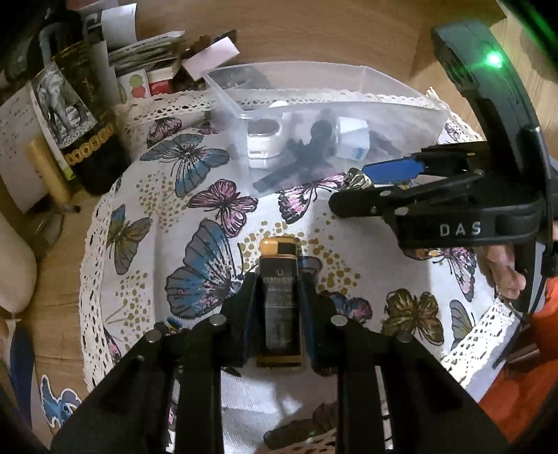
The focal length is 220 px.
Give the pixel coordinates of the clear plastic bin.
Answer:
(349, 87)

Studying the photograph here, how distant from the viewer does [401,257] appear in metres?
0.138

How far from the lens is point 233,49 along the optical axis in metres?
0.205

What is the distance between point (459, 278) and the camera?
0.125m

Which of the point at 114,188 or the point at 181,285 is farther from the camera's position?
the point at 114,188

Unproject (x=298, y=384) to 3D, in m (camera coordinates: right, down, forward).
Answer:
(0.010, 0.082, 0.088)

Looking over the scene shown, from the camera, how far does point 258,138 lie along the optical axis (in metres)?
0.119

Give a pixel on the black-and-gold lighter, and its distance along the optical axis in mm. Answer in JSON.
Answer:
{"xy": [280, 300], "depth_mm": 108}

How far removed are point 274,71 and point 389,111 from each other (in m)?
0.160

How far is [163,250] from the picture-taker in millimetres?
129

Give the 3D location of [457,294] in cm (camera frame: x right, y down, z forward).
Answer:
(13.9, 5.3, 11.7)

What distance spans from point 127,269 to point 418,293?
0.201m

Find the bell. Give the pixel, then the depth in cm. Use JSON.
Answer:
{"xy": [357, 178], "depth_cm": 18.1}

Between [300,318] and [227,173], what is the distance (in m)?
0.130

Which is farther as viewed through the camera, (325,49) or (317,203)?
(325,49)

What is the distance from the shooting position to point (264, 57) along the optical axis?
0.922ft

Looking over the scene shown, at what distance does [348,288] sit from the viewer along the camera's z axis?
0.125m

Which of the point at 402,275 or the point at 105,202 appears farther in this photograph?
the point at 105,202

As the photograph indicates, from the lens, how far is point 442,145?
0.139m

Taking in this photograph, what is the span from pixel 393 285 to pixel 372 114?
12.7 centimetres
